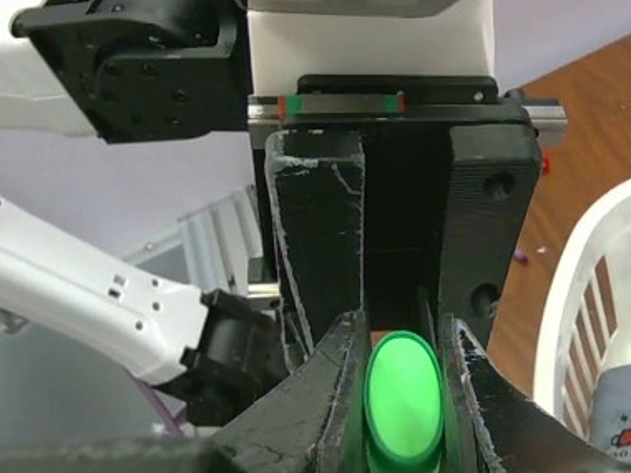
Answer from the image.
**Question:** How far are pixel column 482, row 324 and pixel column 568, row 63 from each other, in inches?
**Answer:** approx 24.8 inches

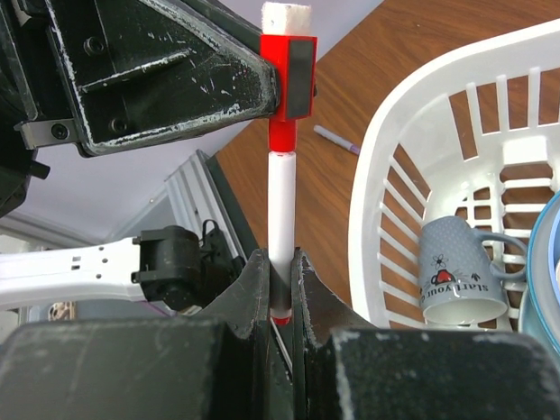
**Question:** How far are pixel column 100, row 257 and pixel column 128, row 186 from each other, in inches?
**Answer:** approx 12.8 inches

